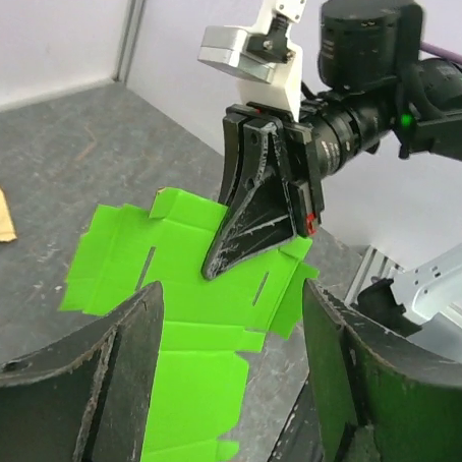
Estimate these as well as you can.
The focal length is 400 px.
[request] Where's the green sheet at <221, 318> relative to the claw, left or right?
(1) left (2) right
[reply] (1)
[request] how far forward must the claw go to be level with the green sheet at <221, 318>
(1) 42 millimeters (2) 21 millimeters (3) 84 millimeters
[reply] (3)
